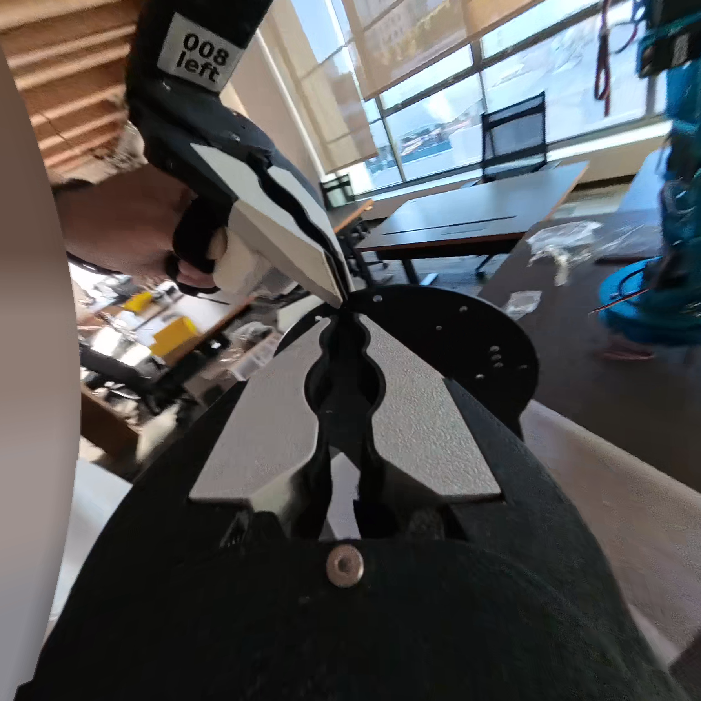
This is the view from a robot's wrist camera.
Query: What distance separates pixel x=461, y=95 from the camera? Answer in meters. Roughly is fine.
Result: 3.2m
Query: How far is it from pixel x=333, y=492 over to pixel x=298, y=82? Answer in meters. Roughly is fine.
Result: 5.1m
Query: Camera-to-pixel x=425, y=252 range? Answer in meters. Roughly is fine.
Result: 1.9m
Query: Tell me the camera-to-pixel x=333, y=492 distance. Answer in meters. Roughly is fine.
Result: 0.4m
